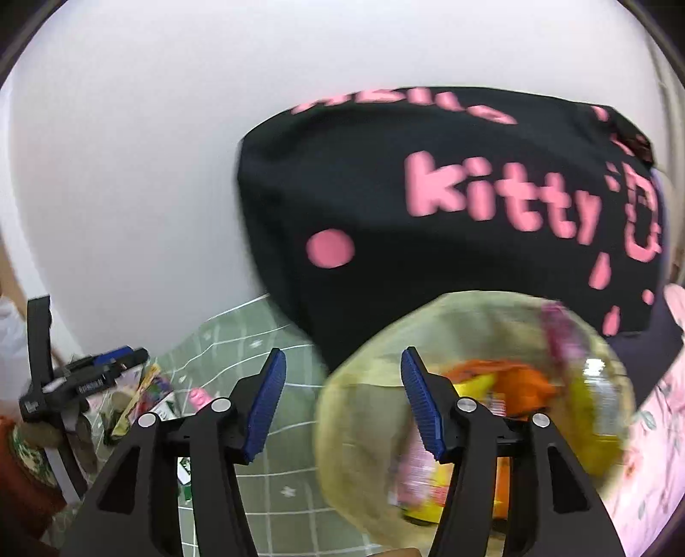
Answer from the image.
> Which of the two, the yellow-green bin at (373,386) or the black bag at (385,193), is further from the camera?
black bag
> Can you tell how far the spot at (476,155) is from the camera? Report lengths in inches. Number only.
8.5
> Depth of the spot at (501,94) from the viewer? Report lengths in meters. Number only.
0.256
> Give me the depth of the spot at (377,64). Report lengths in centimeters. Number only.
24.4
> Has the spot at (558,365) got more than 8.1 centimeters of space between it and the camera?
yes
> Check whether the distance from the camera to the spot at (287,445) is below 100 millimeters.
no
